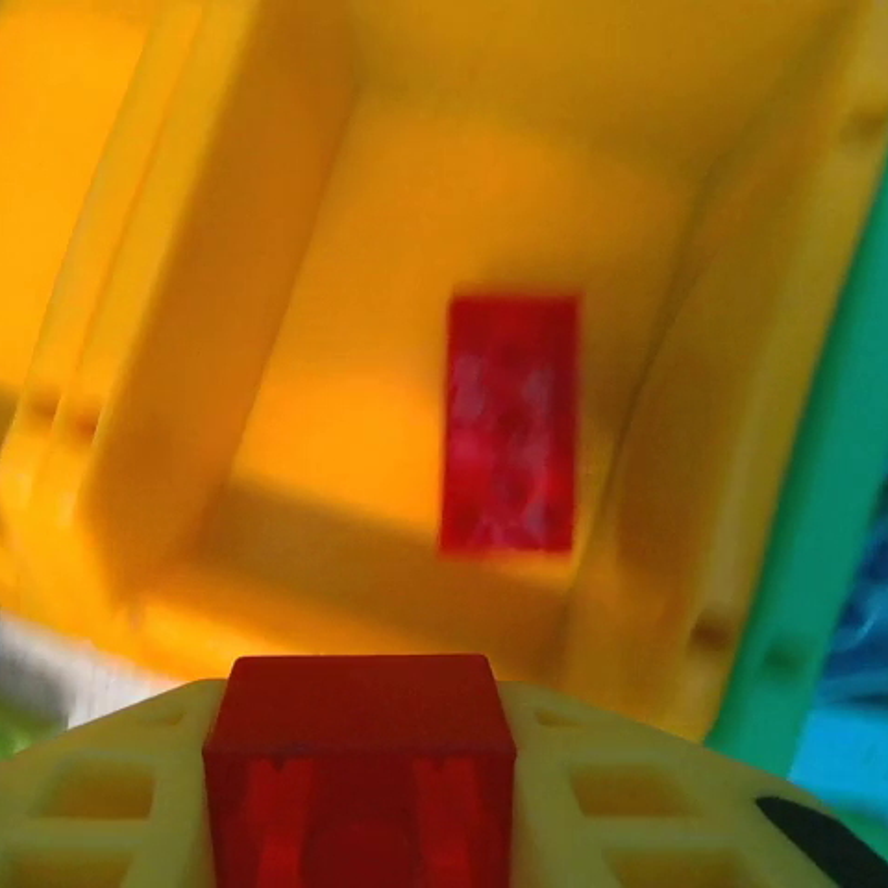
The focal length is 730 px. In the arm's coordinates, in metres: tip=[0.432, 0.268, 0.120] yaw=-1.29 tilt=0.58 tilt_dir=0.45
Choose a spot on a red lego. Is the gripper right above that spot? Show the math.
Red lego: at (359, 752)
Spot straight below the gripper: (363, 720)
Gap right in the image ≈ 0.002 m
Gap up in the image ≈ 0.004 m
Image right, in the arm's axes = (cos(yaw), sin(yaw)) = (cos(-1.29), sin(-1.29)) = (0.277, -0.961)
Image up, in the arm's axes = (-sin(yaw), cos(yaw)) = (0.961, 0.277)
Move = gap right · image right + gap up · image up = 0.002 · (0.277, -0.961) + 0.004 · (0.961, 0.277) = (0.004, -0.001) m
New position = tip + move = (0.432, 0.268) + (0.004, -0.001) = (0.436, 0.267) m
Length of the move = √(0.004² + (-0.001)²) = 0.004 m
Lined up (within 0.02 m)? 0.004 < 0.02, so yes
